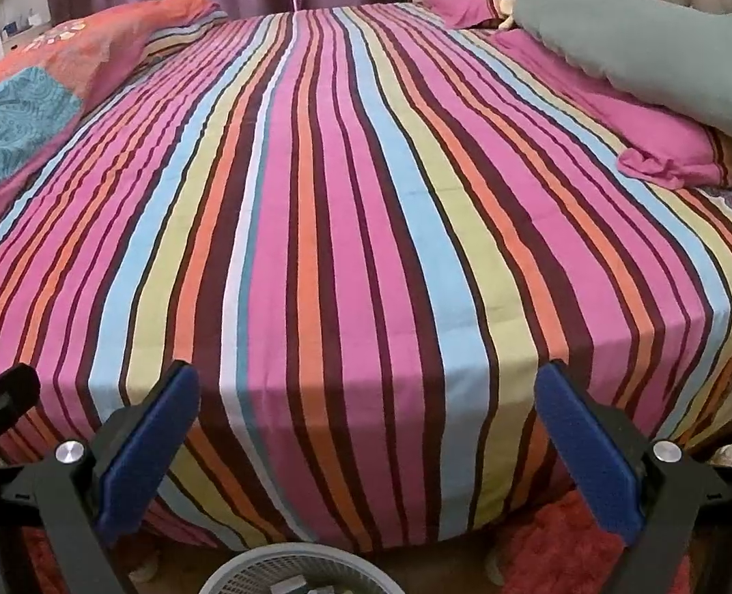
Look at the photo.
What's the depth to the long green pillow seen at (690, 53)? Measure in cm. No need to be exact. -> 36
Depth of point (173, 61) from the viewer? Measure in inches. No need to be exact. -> 36
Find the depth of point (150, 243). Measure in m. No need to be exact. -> 0.37
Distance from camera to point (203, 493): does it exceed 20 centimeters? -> yes
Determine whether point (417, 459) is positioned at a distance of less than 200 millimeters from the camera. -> no
